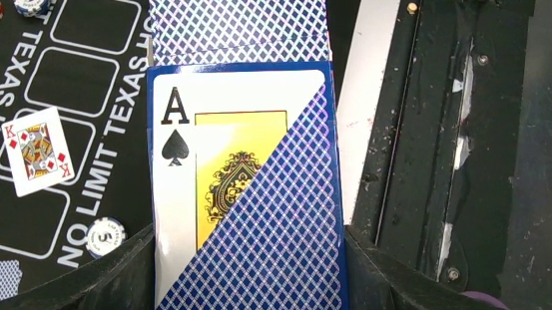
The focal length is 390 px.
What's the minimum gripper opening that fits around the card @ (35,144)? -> The card @ (35,144): about 6.3 cm.
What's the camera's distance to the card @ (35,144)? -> Maybe 41.9 cm.
